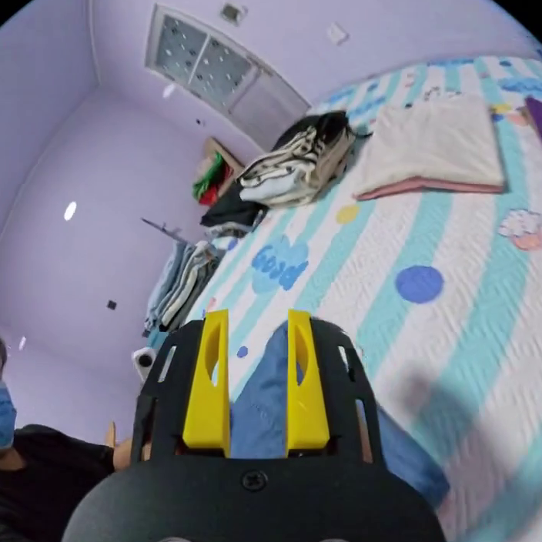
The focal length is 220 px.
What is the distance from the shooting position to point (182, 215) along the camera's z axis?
119.91 inches

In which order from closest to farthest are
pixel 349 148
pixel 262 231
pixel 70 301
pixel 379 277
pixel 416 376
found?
pixel 416 376 → pixel 379 277 → pixel 349 148 → pixel 262 231 → pixel 70 301

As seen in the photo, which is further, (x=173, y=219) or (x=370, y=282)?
(x=173, y=219)

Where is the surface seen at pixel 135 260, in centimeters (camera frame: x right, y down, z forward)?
(-194.8, -22.2, 281.0)

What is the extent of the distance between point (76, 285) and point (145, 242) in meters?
1.253

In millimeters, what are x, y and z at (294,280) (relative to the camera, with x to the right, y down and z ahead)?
(60, 23, 555)

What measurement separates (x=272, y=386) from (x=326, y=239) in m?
0.373

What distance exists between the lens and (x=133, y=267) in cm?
281.0

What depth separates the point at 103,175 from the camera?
2.438m

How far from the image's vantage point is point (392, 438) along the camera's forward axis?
19.6 centimetres

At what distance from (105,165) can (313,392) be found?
12.112 feet

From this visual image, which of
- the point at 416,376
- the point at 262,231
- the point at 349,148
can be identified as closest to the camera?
the point at 416,376

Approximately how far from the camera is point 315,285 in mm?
488

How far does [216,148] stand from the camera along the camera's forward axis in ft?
8.801

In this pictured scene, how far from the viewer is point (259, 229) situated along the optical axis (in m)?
0.893

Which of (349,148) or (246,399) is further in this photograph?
(349,148)

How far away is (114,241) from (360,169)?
320.5 cm

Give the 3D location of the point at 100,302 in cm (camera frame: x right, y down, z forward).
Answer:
(-252.3, 35.0, 261.3)

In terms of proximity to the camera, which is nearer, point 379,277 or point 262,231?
point 379,277

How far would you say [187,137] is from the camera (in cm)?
286.1

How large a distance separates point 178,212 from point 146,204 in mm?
478

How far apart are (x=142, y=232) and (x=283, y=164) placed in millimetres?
2837

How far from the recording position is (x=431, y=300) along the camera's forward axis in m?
0.279
